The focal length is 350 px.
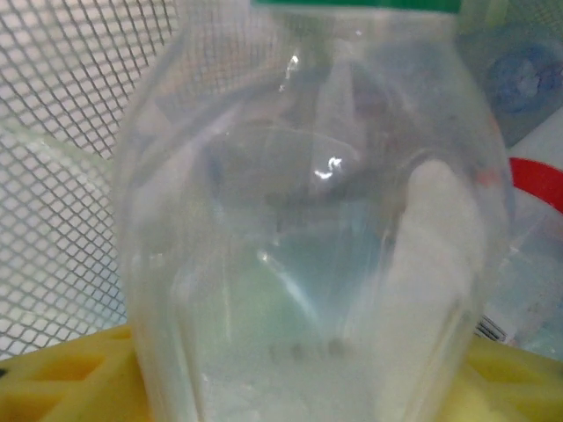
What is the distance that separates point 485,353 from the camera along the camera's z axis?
0.07 m

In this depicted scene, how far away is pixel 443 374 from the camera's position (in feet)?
0.23

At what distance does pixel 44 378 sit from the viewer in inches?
2.55

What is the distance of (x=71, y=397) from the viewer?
56 millimetres

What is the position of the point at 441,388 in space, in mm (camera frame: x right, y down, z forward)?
(33, 36, 69)

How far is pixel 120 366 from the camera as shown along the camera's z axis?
67mm

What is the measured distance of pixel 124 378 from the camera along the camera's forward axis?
0.220ft

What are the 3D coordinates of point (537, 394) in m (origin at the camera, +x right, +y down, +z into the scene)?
(0.044, 0.031, 0.059)

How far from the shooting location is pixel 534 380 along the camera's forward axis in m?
0.06

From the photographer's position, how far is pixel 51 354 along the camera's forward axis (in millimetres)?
70

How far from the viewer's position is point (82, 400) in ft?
0.18

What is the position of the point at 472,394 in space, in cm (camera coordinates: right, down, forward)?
(3.3, 3.2, 5.9)
